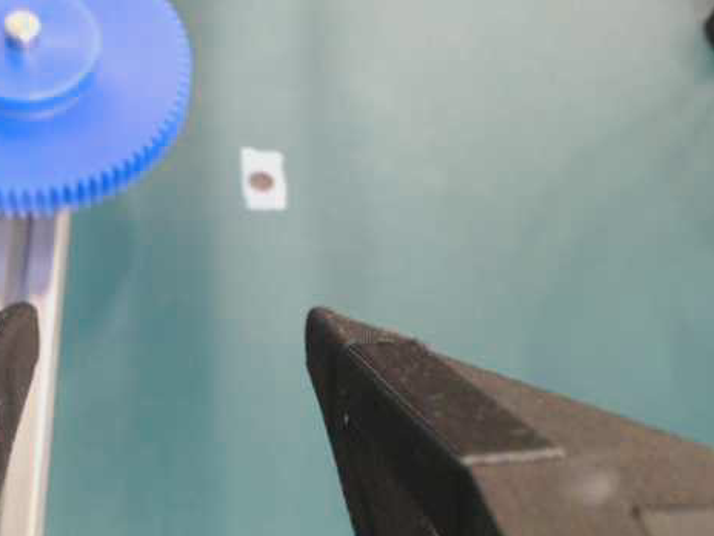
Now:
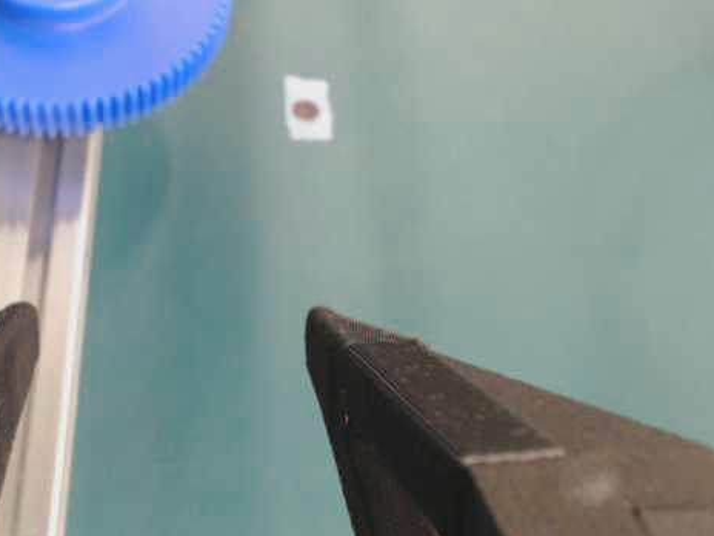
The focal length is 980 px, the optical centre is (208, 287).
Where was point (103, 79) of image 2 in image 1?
[69, 164]
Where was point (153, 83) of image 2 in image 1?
[116, 168]
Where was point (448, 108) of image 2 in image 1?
[394, 178]
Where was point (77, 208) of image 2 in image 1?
[47, 282]
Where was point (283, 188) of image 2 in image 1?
[241, 257]
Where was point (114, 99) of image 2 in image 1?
[80, 182]
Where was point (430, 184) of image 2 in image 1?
[378, 250]
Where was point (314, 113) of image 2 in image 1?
[269, 183]
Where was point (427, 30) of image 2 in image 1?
[374, 103]
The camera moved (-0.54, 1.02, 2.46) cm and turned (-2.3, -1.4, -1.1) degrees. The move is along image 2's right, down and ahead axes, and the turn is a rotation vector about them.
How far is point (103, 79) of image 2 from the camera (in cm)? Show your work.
In image 1: (69, 164)
Lens distortion: small
Corrected for the turn = (69, 164) rotated by (2.3, 1.4, 1.1) degrees = (95, 122)
Shift in y = 122 - 79 = 43 px
Pixels from centre = 122 - 287 = -165 px
Depth = (focal length · move down - pixels from centre · move ahead) / shift = (980 · 1.02 - (-165) · 2.46) / 43 = (999.6 - (-405.9)) / 43 = 1405.5 / 43 = 32.7 cm
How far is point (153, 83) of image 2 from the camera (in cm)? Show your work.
In image 1: (116, 168)
Lens distortion: small
Corrected for the turn = (116, 168) rotated by (2.3, 1.4, 1.1) degrees = (142, 127)
Shift in y = 127 - 83 = 44 px
Pixels from centre = 127 - 287 = -160 px
Depth = (focal length · move down - pixels from centre · move ahead) / shift = (980 · 1.02 - (-160) · 2.46) / 44 = (999.6 - (-393.6)) / 44 = 1393.2 / 44 = 31.7 cm
